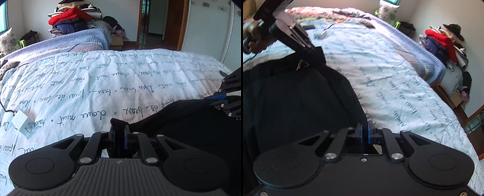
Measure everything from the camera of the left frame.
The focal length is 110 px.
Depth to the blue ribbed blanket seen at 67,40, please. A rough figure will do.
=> 77 cm
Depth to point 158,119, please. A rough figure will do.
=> 18 cm
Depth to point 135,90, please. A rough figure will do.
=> 26 cm
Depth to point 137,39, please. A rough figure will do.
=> 219 cm
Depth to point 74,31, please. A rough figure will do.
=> 136 cm
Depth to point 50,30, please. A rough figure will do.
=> 133 cm
